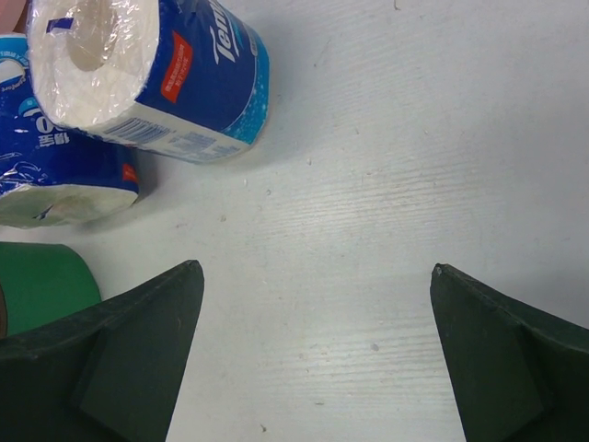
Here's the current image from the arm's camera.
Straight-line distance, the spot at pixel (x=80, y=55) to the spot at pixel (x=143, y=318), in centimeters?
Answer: 17.8 cm.
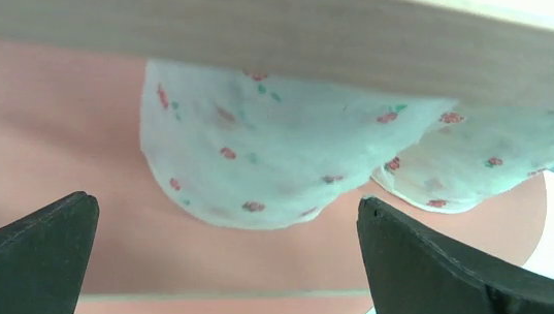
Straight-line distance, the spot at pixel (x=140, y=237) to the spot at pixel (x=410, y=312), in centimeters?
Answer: 12.1 cm.
